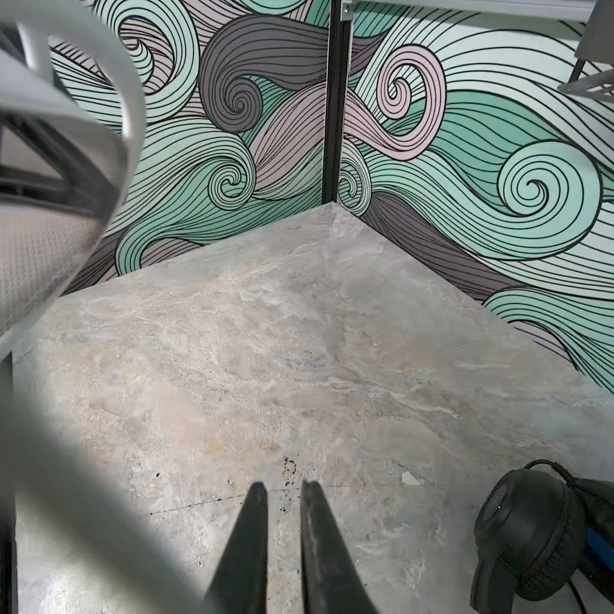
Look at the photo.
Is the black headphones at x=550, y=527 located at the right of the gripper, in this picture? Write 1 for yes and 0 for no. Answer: 1
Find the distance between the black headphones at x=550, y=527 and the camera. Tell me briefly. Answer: Looks like 27.9 cm.
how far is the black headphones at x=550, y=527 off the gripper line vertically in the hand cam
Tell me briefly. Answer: Offset is 19.1 cm down.
